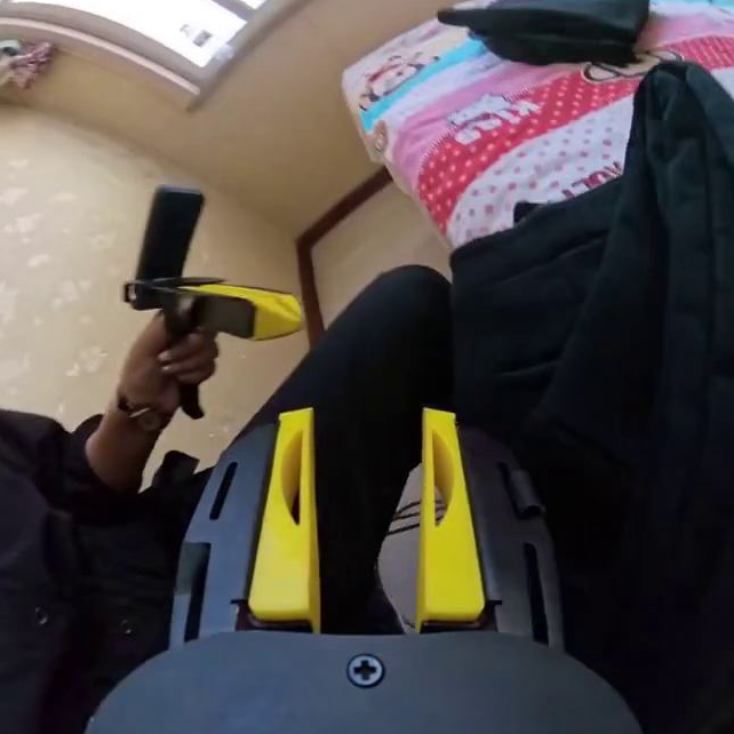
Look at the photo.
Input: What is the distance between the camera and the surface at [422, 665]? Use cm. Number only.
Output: 3.7
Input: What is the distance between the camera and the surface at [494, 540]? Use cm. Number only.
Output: 6.6
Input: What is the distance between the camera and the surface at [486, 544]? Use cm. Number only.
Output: 6.5
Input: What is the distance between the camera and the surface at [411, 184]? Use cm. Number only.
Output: 43.4
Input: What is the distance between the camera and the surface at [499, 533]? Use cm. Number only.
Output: 6.8
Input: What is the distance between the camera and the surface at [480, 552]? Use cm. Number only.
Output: 6.3
